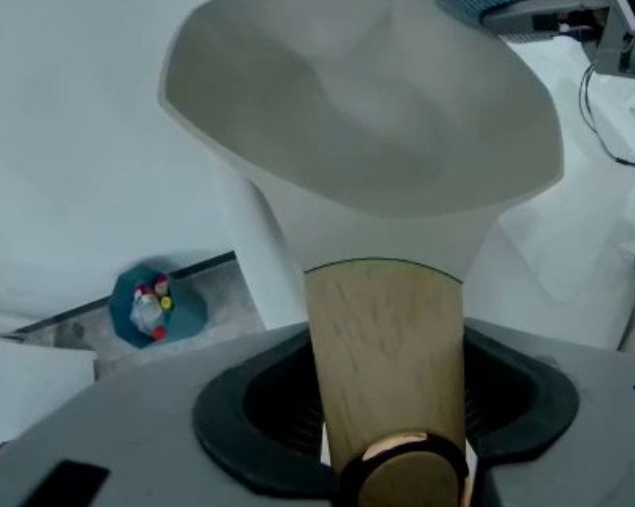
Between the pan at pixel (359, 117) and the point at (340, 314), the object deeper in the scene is the pan at pixel (359, 117).
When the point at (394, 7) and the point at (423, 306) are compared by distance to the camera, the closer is the point at (423, 306).
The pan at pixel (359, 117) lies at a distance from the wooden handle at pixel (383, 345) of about 0.207 meters.
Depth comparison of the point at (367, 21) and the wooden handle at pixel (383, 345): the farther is the point at (367, 21).
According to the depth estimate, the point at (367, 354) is 0.083 meters from the camera.
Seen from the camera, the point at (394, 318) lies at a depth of 0.083 meters.
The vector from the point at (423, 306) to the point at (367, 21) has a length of 0.305 meters.
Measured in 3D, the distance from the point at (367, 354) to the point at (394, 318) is 0.016 meters.
